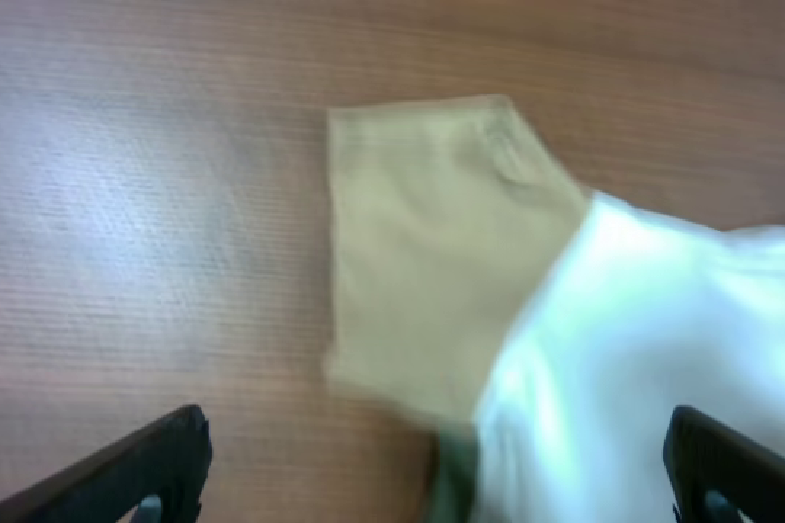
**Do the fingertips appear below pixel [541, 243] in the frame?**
Yes.

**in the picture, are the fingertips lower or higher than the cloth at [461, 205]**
Lower.

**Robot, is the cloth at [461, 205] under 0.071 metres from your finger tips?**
No.

